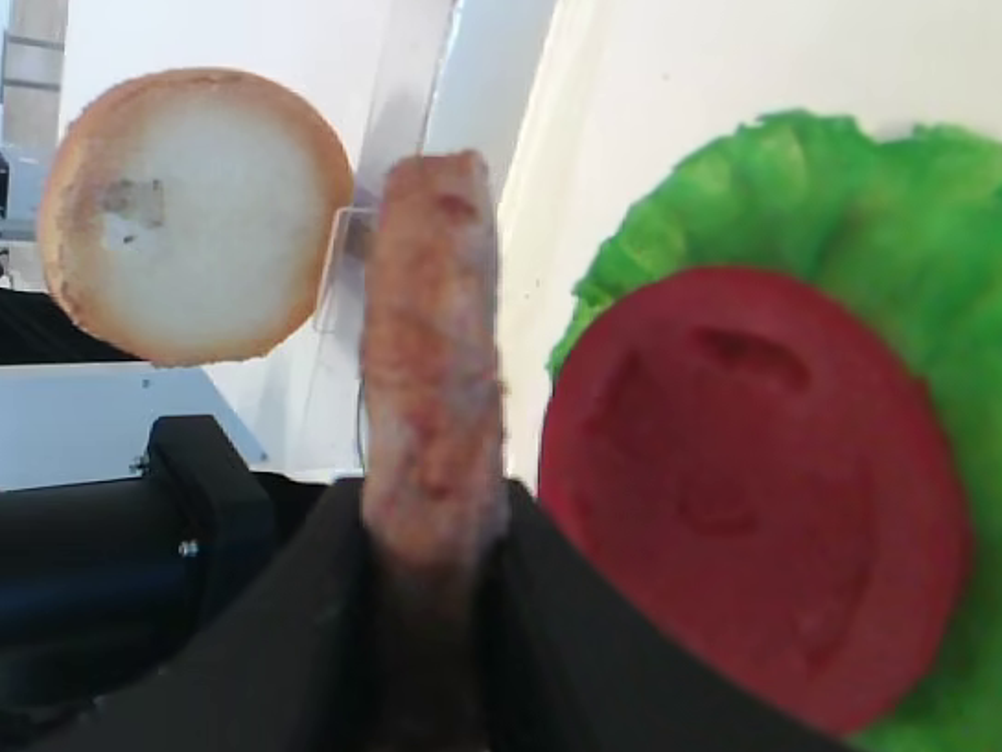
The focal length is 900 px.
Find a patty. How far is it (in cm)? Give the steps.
Pixel: (431, 362)
Edge pixels: (363, 486), (505, 486)
Span in pixels = 505 − 363 = 142 px
Actual span ≈ 1.6 cm
Distance = focal length × actual span / span in pixels = 900 × 1.6 / 142 = 10.1 cm
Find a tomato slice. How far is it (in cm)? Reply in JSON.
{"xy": [752, 493], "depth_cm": 14.9}
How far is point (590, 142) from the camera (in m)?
0.218
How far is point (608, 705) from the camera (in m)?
0.067
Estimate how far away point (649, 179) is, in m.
0.202
